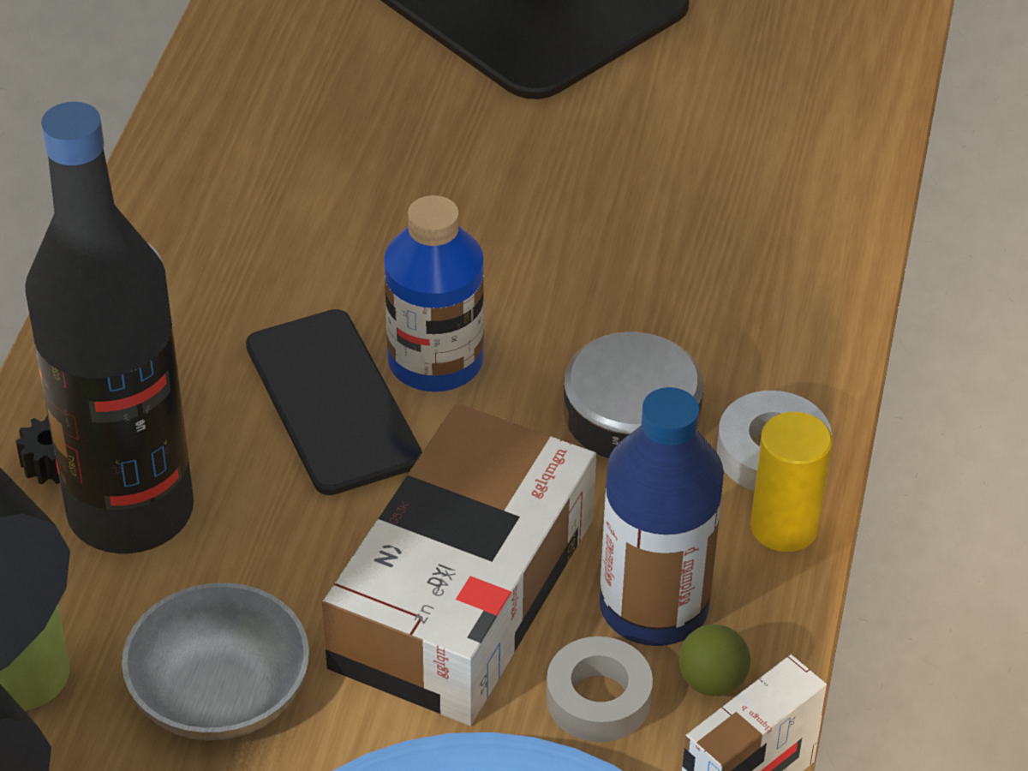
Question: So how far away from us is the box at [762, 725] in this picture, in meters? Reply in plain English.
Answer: Depth: 1.3m.

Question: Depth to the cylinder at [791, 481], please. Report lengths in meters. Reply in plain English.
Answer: 1.4m, roughly.

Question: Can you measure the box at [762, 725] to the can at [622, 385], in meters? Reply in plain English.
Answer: Just about 0.3m.

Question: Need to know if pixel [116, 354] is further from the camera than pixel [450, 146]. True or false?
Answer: False.

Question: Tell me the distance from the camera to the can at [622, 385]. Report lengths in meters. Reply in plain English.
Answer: 1.5m or so.

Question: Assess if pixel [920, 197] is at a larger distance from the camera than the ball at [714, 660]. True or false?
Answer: True.

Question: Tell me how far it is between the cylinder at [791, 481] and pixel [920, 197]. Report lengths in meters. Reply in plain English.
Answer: Approximately 1.7m.

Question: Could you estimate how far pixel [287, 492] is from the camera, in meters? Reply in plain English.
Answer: That's 1.5m.

